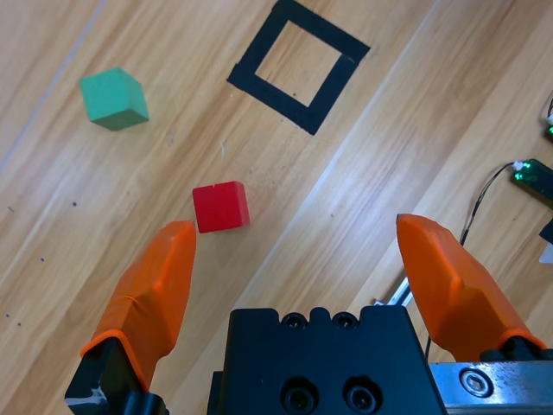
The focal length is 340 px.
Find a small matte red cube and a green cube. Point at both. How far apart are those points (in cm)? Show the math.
Small matte red cube: pixel (219, 203), depth ≈ 29.6 cm
Green cube: pixel (112, 94), depth ≈ 30.2 cm
Difference across the image ≈ 13.8 cm
Depth difference = 30.2 − 29.6 = 0.6 cm
Straight-line distance = √(difference across the image² + depth difference²) = √(13.8² + 0.6²) = 13.8 cm
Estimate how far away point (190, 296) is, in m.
0.336
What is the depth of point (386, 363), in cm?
6.7
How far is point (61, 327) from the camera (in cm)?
34.5
